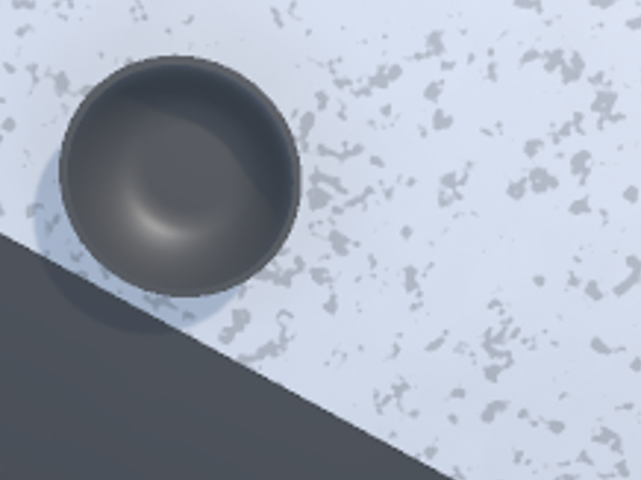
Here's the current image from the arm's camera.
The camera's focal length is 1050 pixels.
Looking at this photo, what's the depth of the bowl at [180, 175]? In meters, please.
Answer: The depth is 0.398 m.
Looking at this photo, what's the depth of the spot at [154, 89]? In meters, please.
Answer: The depth is 0.383 m.
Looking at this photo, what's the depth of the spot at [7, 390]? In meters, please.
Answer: The depth is 0.423 m.
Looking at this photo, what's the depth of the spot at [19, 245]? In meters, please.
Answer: The depth is 0.409 m.
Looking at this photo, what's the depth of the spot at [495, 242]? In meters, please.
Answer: The depth is 0.409 m.
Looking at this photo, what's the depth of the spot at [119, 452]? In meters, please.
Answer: The depth is 0.430 m.
